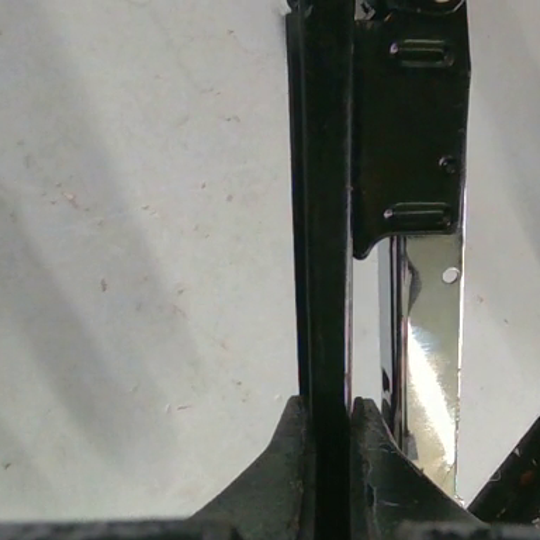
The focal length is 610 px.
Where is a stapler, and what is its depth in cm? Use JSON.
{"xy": [321, 253], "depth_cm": 10.4}
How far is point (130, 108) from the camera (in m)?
0.207
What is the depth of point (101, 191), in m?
0.196
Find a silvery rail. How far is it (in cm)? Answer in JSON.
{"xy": [429, 359], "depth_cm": 12.6}
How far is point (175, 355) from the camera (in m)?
0.202
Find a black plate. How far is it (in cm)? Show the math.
Pixel: (411, 127)
Edge pixels: (352, 127), (466, 130)
Size in the image = √((466 − 352)² + (130 − 127)²) = 114 px
Actual size ≈ 2.1 cm
Distance = focal length × actual size / size in the image = 610 × 2.1 / 114 = 11.2 cm
